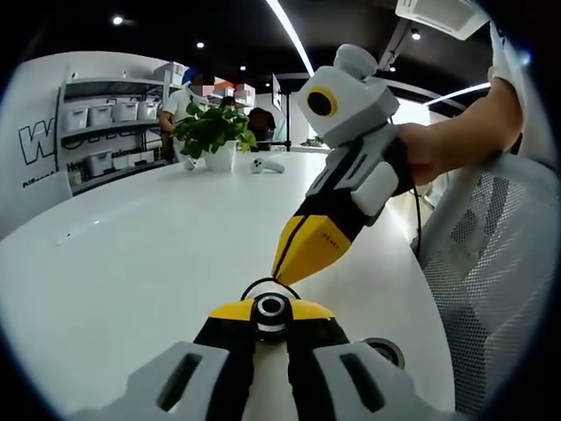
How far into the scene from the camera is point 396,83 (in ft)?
11.49

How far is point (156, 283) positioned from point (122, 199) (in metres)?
0.43

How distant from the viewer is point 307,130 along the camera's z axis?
515.3 centimetres

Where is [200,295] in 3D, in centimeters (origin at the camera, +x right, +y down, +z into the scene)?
(-7.1, 7.6, 14.4)

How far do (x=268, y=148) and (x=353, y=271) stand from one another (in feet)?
6.54

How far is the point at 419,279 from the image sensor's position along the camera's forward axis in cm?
15.9

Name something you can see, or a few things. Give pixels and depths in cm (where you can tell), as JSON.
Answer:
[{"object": "small metal wheel", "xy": [270, 308], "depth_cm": 11.6}, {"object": "thin black rubber ring", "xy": [260, 285]}]

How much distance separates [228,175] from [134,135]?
2.54 metres

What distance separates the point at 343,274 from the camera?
0.18 m

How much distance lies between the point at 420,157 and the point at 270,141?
196.3 centimetres

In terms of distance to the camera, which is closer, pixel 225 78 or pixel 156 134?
pixel 156 134

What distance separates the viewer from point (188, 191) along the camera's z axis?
46.0 centimetres

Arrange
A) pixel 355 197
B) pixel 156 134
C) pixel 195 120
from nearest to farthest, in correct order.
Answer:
pixel 355 197
pixel 195 120
pixel 156 134

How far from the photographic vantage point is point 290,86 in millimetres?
4823

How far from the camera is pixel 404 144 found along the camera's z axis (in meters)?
0.12

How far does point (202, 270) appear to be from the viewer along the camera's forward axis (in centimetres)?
17.8

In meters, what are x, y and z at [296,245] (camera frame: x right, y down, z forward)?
(0.009, 0.020, 0.106)

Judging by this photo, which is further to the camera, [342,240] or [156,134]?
[156,134]
